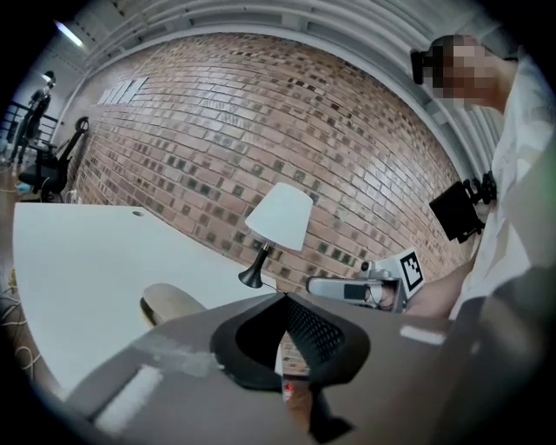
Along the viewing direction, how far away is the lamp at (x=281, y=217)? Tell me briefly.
The camera is 385 millimeters from the lamp at (x=281, y=217).

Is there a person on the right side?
Yes, on the right.

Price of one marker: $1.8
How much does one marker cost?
One marker costs $1.8.

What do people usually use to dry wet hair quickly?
A hair dryer

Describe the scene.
A gripper reaches over a grey surface, with a white tabletop and a small lamp beyond it. A person in a light top is on the right, with their face blurred out. Behind them is a brick wall under a pale ceiling with beams.

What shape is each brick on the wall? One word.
Rectangular

